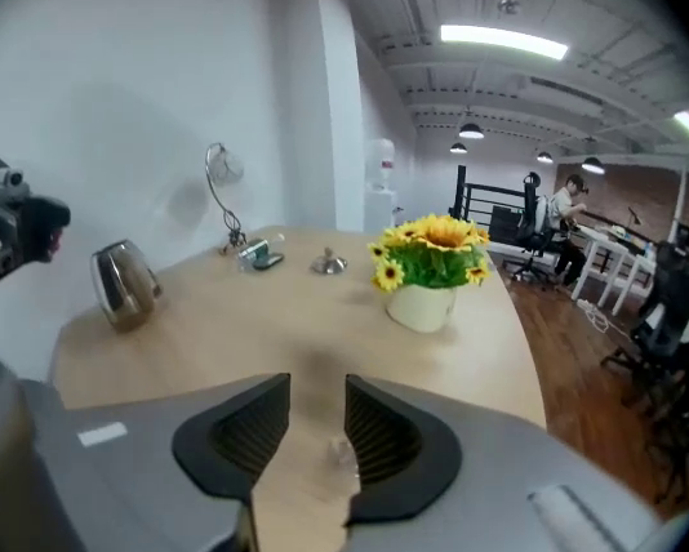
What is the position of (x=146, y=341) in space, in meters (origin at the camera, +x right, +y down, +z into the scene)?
(-0.371, 0.123, 0.247)

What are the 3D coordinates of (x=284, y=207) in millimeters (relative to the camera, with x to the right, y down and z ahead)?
(-351, -417, 1094)

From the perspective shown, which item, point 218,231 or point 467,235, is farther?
point 218,231

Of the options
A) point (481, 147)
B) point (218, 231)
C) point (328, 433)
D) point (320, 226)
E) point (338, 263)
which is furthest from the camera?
point (481, 147)

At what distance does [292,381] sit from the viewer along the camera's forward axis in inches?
8.77

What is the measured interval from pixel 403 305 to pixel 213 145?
2.987 ft

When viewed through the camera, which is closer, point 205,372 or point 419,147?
point 205,372

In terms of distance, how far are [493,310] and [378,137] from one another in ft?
12.087

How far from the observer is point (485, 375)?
0.222m

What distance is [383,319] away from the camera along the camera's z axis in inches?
13.17

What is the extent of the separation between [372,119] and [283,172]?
269.9cm

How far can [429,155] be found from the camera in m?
5.190

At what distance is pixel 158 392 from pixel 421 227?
432 mm

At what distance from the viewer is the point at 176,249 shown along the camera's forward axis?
1.860 feet

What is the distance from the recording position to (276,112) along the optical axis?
85.8 centimetres

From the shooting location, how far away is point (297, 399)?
7.92 inches

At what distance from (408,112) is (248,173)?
217.49 inches

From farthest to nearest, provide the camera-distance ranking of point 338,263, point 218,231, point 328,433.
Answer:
point 218,231 > point 338,263 > point 328,433

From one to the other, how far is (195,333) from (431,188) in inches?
258.09

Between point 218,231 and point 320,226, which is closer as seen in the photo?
point 218,231

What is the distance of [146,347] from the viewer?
9.26 inches

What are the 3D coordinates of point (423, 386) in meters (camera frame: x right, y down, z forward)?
(0.102, 0.136, 0.219)

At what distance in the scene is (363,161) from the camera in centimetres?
143.7
